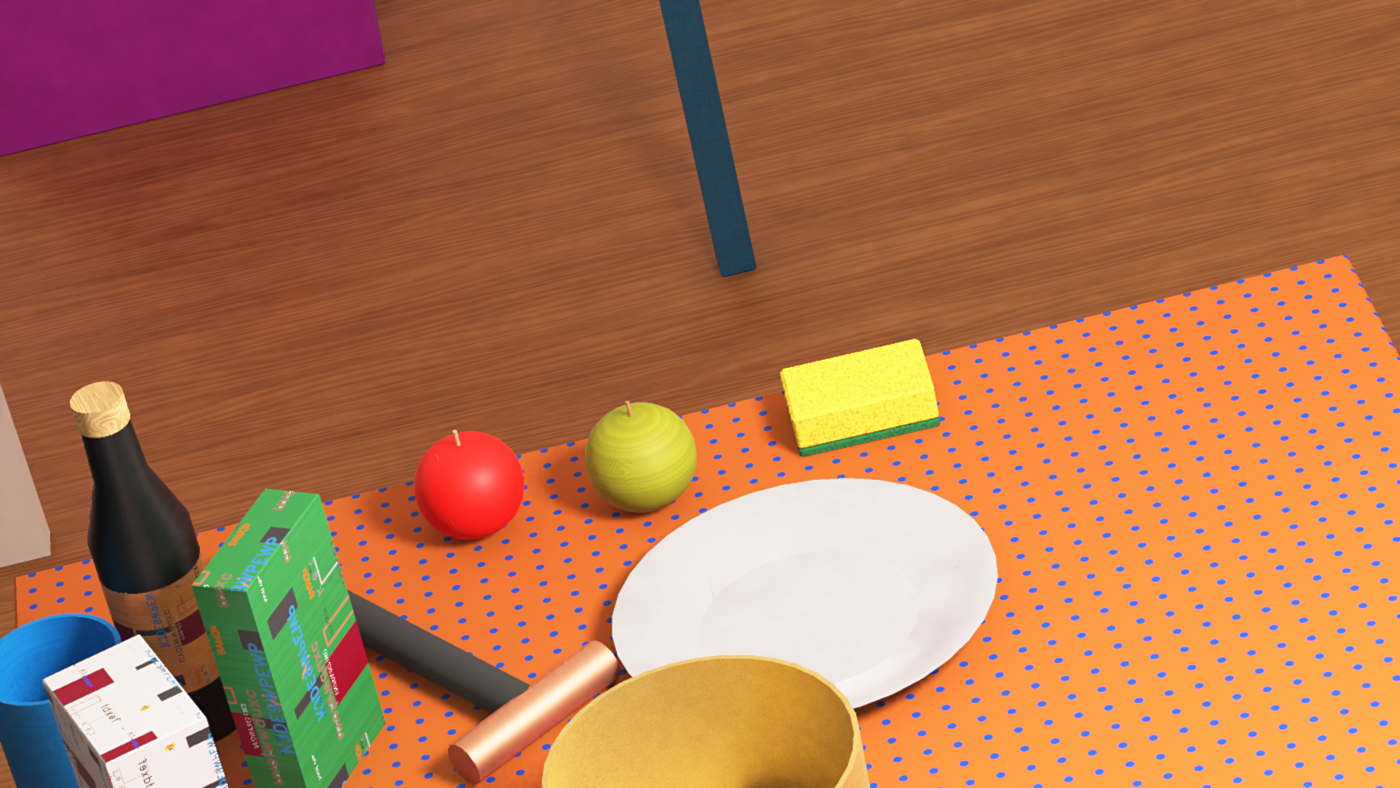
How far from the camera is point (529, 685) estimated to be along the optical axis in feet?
8.39

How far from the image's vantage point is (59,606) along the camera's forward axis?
2.75 m

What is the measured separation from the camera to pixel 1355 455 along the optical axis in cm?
262.8

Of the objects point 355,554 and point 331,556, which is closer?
point 331,556

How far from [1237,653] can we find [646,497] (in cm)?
38.9

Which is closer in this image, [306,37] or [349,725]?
[349,725]

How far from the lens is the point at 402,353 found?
4514mm

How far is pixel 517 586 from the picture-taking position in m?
2.68

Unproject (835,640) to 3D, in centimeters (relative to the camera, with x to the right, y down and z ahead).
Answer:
(7.8, 14.1, 257.0)

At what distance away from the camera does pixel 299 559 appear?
248.4cm

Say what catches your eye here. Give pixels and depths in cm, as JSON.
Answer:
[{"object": "hammer", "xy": [488, 687], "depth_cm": 256.3}, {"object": "plate", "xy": [814, 585], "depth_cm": 261.6}]

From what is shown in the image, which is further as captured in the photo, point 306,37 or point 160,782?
point 306,37

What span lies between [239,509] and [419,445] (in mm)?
185

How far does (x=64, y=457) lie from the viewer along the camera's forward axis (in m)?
4.47

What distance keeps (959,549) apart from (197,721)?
1.601 feet

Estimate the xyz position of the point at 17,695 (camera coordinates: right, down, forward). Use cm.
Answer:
(-38.9, 17.2, 256.1)

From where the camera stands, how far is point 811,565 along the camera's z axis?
263.3 centimetres

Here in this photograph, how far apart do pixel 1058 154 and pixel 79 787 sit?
90.53 inches
